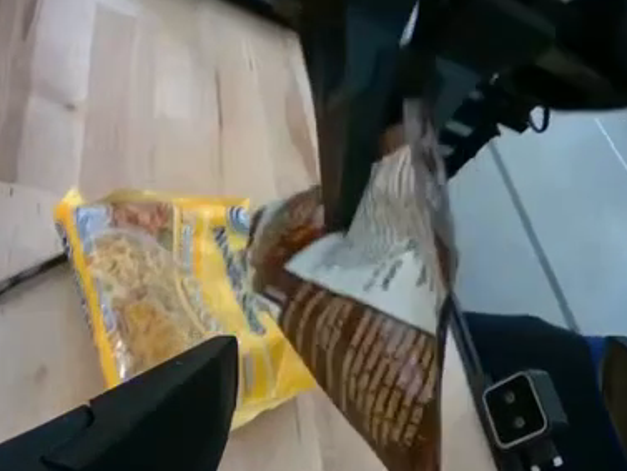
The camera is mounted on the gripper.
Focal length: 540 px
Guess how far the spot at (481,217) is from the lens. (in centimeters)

About 231.8 cm from the camera.

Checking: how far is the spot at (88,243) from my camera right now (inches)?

Around 10.7 in.

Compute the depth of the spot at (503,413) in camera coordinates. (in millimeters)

About 360 mm from the camera.

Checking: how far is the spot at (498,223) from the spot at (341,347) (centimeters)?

The distance is about 239.6 cm.

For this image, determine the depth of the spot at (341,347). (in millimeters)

It's 122 mm away.

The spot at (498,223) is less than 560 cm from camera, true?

Yes.

